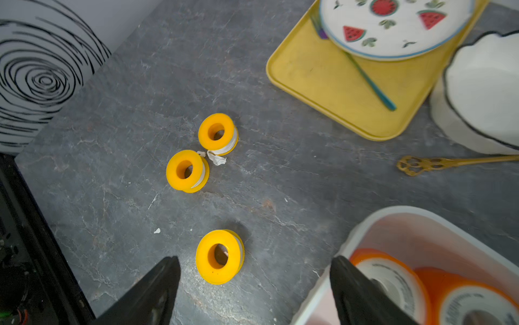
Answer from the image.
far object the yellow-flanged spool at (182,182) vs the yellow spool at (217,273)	yellow-flanged spool
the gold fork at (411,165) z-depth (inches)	9
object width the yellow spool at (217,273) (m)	0.06
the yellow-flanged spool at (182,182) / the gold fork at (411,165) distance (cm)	31
